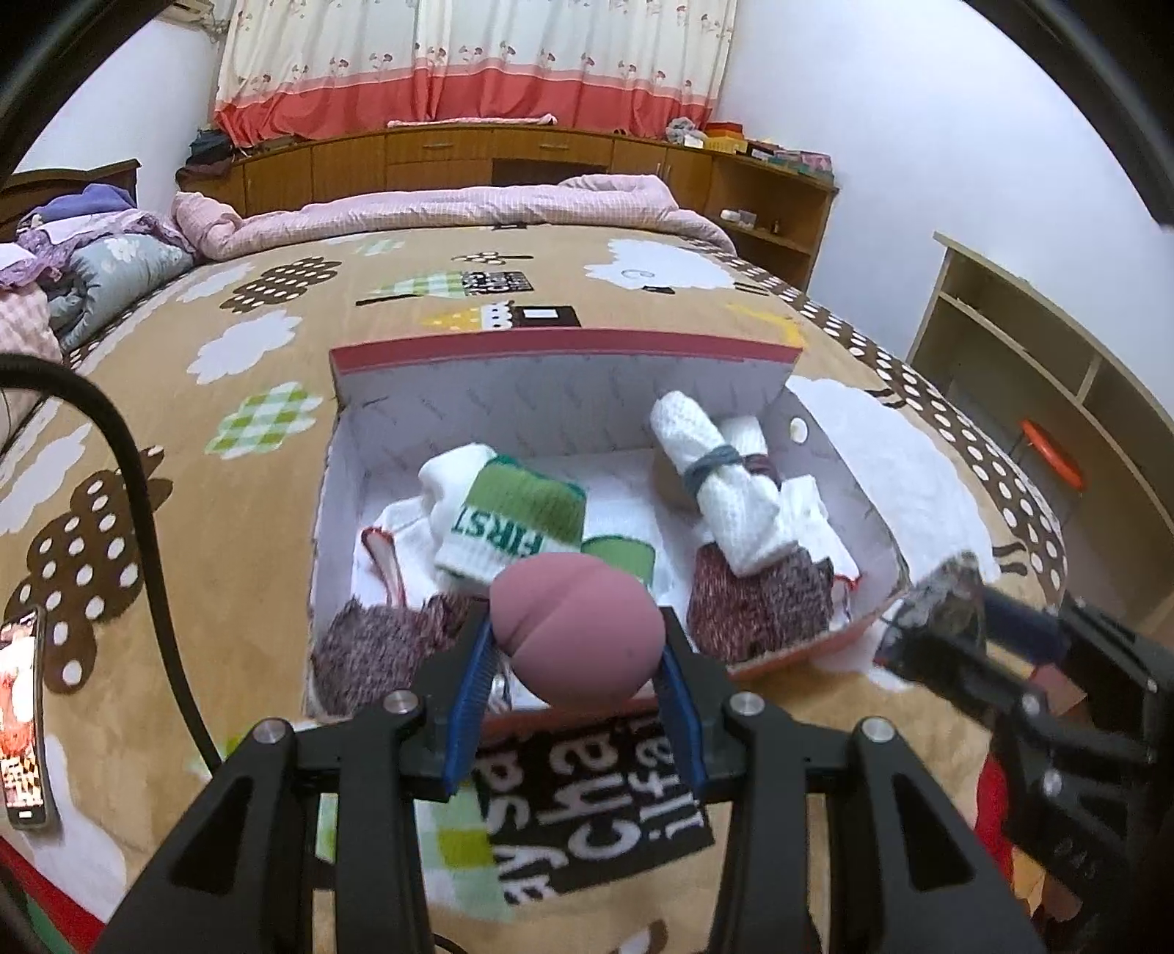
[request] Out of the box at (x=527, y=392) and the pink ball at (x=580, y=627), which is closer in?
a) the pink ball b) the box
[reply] a) the pink ball
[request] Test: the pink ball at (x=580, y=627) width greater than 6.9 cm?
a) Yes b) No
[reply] b) No
